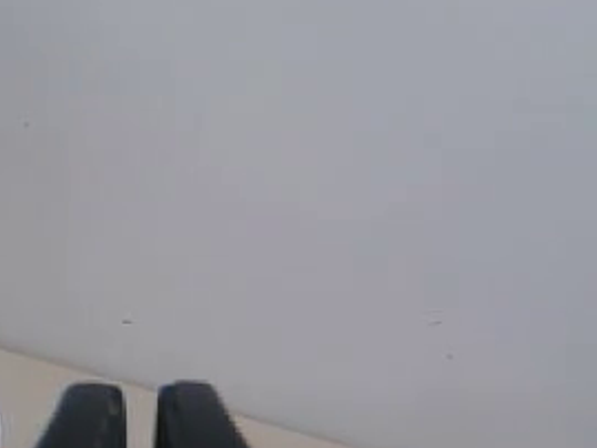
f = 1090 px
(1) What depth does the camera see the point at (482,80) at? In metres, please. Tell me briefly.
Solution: Estimated at 0.672 metres.
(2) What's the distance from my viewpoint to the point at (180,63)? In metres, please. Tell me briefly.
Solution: Close to 0.684 metres.
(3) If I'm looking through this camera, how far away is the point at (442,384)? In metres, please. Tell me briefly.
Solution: Approximately 0.741 metres.
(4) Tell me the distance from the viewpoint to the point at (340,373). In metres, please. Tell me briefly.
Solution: The point at (340,373) sits about 0.745 metres away.
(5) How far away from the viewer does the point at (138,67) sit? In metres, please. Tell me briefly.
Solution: 0.687 metres.
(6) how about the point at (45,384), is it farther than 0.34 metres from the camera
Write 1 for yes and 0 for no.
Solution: 1
